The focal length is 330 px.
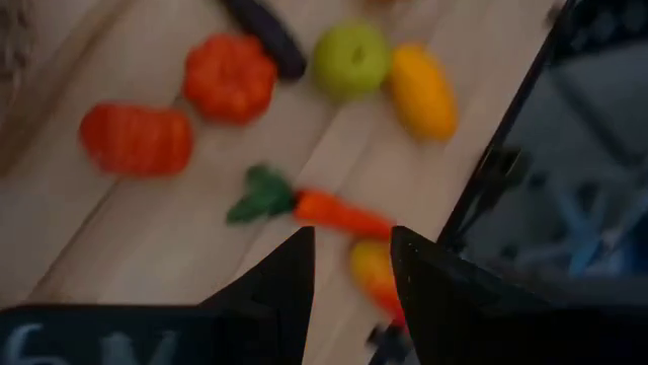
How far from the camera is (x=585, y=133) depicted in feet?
5.618

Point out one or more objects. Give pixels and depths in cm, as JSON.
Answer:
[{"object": "carrot", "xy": [339, 214], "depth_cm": 33.4}]

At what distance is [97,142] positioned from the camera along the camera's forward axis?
23.1cm

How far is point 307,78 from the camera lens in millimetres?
346

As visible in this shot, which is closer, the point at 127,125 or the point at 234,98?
the point at 127,125

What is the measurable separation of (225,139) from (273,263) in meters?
0.266

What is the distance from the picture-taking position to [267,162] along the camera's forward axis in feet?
1.103

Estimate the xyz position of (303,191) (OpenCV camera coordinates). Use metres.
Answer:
(-0.023, 0.006, 0.332)

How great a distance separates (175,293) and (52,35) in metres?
0.244

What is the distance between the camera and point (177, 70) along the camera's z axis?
30.2 cm

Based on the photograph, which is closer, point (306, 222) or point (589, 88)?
point (306, 222)

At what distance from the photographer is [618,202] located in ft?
5.395

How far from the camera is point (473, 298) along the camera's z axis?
0.202 feet

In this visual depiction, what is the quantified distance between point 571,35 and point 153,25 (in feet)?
1.834

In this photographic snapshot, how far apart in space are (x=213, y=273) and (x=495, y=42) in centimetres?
45.3

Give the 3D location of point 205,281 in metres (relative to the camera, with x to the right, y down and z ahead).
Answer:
(-0.118, 0.094, 0.320)

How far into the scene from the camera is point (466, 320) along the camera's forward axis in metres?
0.062

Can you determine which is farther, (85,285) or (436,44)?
(436,44)
